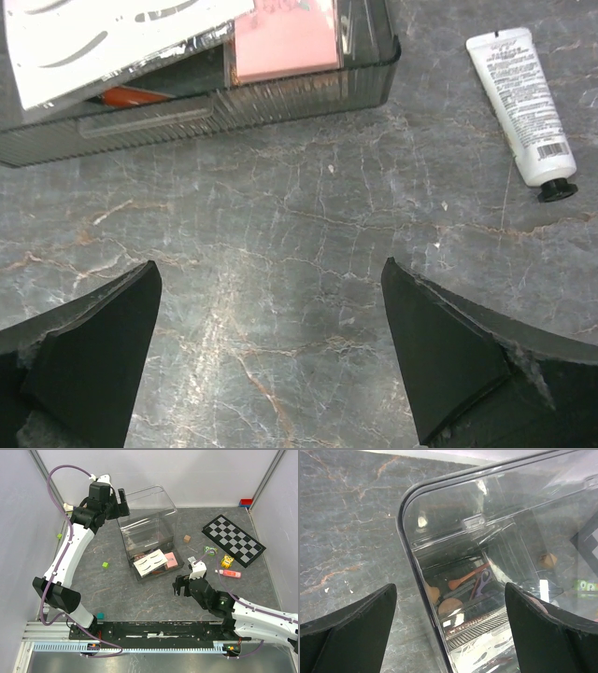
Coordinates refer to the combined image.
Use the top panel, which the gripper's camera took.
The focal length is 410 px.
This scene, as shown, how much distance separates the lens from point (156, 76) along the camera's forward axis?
227 millimetres

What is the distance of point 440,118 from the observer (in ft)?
0.852

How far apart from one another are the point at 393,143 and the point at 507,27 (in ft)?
0.342

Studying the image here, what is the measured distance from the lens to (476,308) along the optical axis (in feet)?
0.331

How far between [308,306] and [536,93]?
18.2 cm

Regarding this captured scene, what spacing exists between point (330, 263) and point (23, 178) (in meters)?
0.243

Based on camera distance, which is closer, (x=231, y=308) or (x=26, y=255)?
(x=231, y=308)

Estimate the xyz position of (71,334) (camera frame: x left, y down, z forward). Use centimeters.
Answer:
(4.8, 2.3, 8.2)

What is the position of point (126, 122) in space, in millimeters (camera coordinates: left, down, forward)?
(84, -50, 192)

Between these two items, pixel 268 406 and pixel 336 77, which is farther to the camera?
pixel 268 406

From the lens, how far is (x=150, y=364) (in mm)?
254

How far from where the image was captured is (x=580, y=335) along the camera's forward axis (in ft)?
0.739

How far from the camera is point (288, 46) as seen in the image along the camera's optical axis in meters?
0.203

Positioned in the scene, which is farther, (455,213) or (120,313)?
(455,213)

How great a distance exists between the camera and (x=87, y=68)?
22.4 cm

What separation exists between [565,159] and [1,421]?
257 millimetres

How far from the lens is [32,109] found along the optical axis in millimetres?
231
